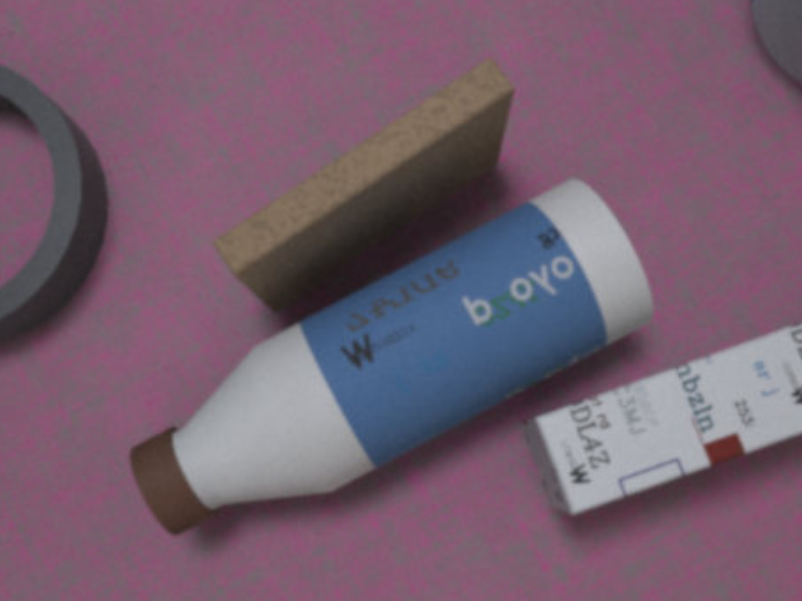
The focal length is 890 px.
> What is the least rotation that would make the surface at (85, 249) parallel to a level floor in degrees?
90
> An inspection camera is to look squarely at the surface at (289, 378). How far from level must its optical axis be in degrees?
71
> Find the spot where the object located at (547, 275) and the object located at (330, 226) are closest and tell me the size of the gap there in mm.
12
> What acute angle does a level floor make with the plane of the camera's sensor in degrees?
10
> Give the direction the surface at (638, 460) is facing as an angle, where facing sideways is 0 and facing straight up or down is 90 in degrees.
90
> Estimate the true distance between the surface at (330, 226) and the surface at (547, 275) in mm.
62
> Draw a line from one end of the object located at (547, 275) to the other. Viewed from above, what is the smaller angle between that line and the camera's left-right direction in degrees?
28
